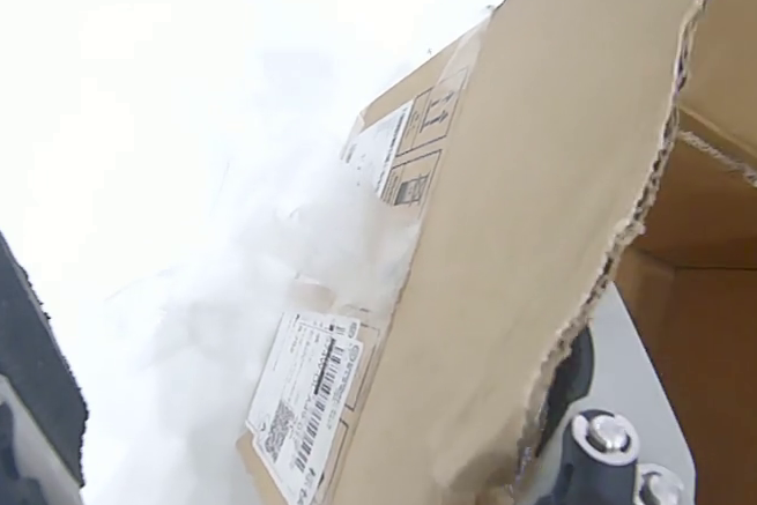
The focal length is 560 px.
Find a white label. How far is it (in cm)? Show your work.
Location: (311, 369)
Edge pixels: (273, 480), (328, 315)
Size in pixels = √((328 − 273)² + (480 − 315)²) = 174 px
True size ≈ 8.1 cm
Distance from the camera = focal length × true size ÷ size in pixels = 560 × 8.1 ÷ 174 = 26.1 cm
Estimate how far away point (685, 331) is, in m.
0.41
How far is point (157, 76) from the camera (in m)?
0.34
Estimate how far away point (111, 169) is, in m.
0.33
